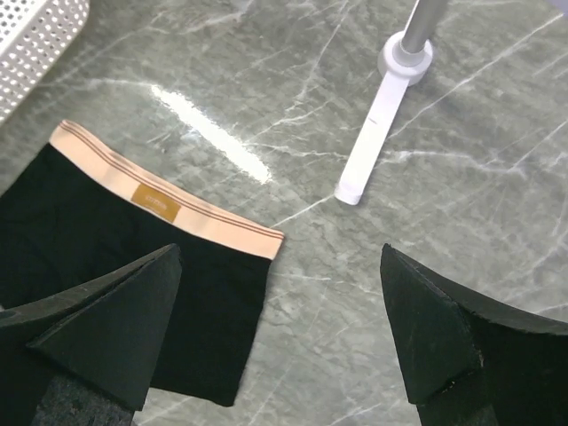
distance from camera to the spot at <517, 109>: 0.420 m
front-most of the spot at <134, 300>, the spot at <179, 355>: The spot at <134, 300>
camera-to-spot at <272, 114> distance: 0.417 m
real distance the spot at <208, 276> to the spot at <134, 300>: 0.295 m
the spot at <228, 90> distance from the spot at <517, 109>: 0.352 m
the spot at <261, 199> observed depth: 0.409 m
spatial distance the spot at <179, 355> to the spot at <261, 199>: 0.199 m
